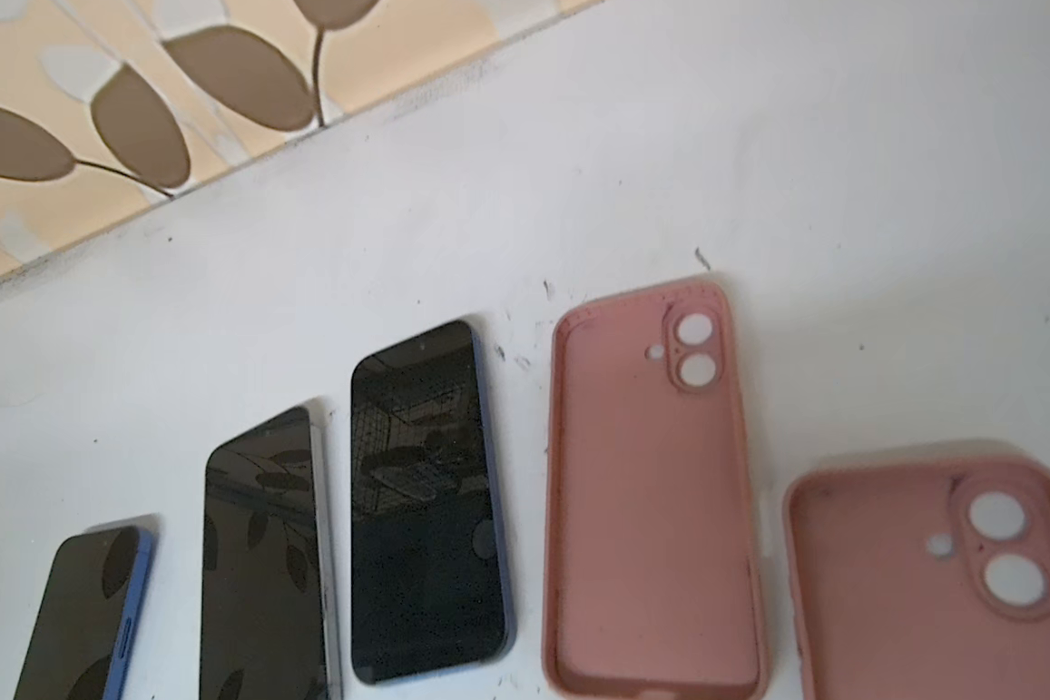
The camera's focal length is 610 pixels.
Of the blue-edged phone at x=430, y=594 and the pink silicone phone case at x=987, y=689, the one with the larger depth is the blue-edged phone.
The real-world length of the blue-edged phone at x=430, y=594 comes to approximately 14.4 centimeters.
